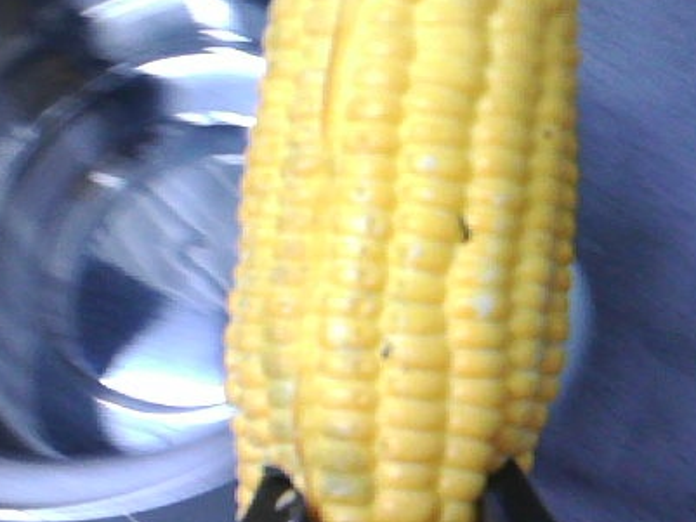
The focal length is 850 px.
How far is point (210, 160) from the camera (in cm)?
38.2
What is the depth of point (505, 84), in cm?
10.0
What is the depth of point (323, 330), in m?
0.097
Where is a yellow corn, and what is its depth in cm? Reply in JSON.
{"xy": [405, 243], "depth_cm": 9.6}
